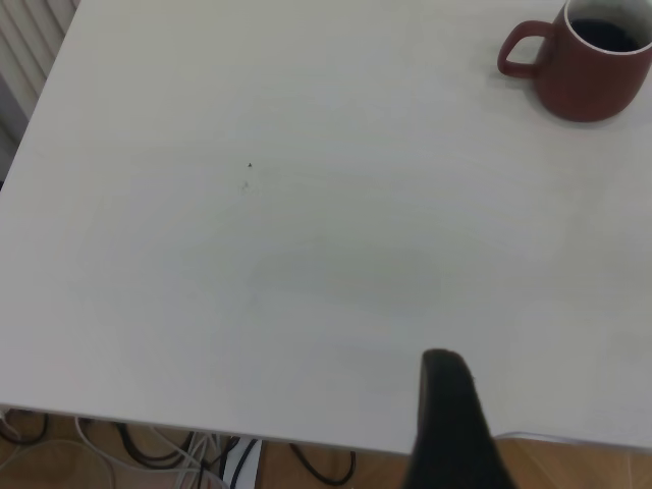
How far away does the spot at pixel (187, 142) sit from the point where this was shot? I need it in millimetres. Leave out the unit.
582
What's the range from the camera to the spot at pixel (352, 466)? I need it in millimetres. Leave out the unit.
1530
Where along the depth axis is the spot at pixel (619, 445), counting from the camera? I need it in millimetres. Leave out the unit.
454
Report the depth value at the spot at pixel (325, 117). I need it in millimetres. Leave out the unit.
586
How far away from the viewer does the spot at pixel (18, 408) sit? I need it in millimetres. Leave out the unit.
488
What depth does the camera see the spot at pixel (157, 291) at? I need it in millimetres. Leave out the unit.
520
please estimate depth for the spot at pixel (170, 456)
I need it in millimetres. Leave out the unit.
1549
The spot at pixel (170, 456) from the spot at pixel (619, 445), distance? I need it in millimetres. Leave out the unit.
1304
